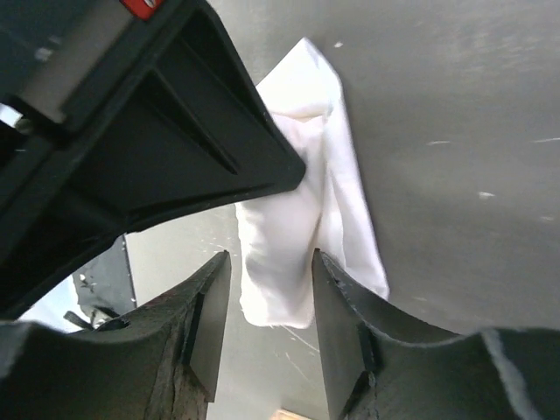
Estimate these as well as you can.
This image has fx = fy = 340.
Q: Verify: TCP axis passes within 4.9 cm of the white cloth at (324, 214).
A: Yes.
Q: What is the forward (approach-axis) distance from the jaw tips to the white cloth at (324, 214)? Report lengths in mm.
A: 15 mm.
